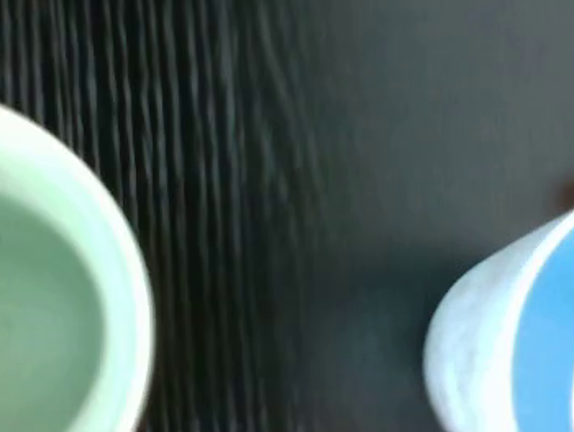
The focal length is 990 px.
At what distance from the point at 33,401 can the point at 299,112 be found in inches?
4.10

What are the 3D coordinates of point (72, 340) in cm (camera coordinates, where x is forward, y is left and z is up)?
(24.2, 5.2, -3.0)

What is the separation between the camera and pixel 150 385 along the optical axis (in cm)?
26.5

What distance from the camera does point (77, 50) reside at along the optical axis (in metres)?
0.268

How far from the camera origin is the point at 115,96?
269 millimetres

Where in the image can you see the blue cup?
[523,309]

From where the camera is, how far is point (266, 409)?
0.268 m

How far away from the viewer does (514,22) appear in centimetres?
28.7

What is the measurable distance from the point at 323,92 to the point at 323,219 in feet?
0.117

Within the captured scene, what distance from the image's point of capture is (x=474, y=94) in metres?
0.284

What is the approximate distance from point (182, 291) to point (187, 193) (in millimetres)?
27

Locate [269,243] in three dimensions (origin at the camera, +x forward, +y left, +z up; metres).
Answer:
(0.272, 0.005, -0.008)

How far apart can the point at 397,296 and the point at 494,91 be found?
0.066 metres

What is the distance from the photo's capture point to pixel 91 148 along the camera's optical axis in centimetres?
26.7

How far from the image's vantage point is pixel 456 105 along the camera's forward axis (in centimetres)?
28.2
